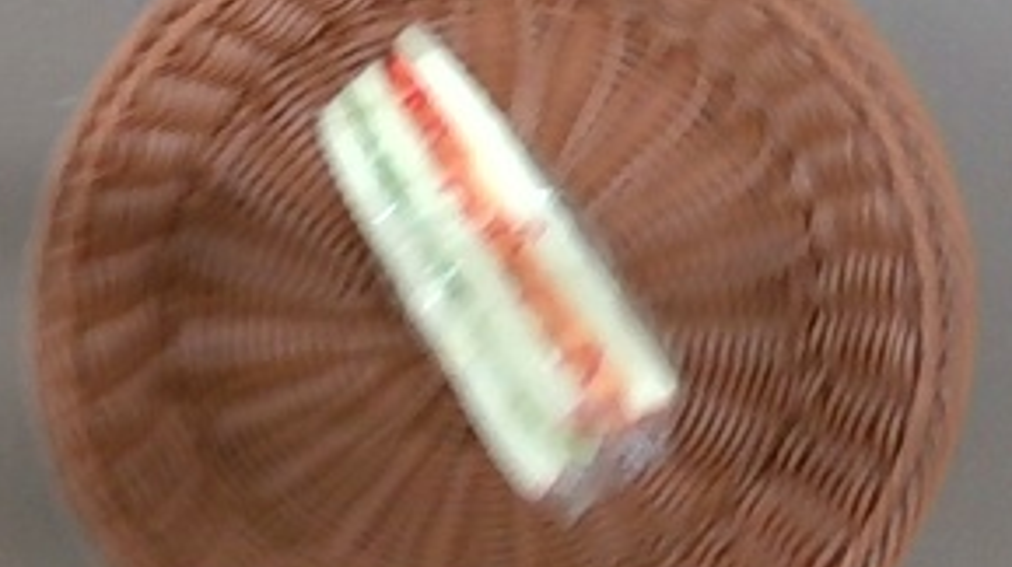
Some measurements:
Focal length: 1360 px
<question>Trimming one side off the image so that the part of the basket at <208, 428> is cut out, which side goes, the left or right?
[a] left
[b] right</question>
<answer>a</answer>
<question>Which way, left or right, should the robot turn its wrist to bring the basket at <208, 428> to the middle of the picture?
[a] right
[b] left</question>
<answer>b</answer>
